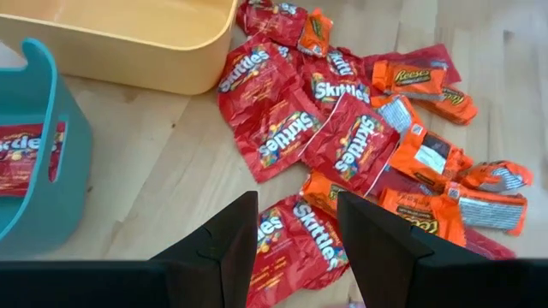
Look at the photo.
Q: Tell me the distance from the viewpoint to the red candy packet seen at (x=348, y=150). I need it in inches.
A: roughly 9.6in
Q: Does the extended centerline of the gripper come within 0.94in of the red candy packet seen at (x=348, y=150)?
A: no
Q: how much do we shift the wrist sideways to center the fingers on the teal bin seen at (x=40, y=216)
I need it in inches.
A: left 5.7in
Q: From the tips of the fingers, how far is it to the yellow bin seen at (x=151, y=44) (inches)?
A: roughly 6.2in
